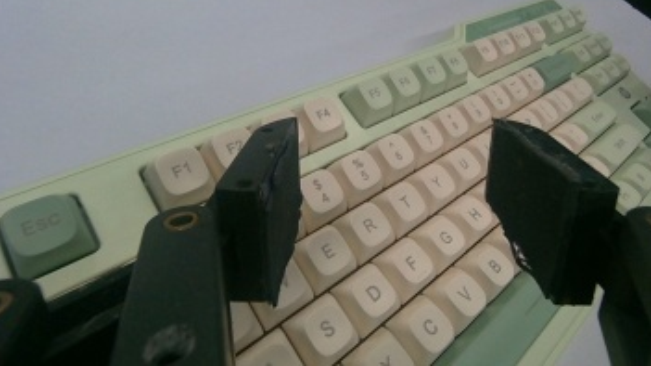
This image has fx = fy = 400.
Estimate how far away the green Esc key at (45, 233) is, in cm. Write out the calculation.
Physical size ≈ 1.9 cm
Edge pixels: (32, 202), (60, 268)
Size in the image = √((60 - 32)² + (268 - 202)²) = 72 px
Distance = focal length × physical size / size in the image = 400 × 1.9 / 72 = 10.6 cm
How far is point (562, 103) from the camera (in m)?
0.228
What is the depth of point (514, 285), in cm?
15.2
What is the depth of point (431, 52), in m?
0.217
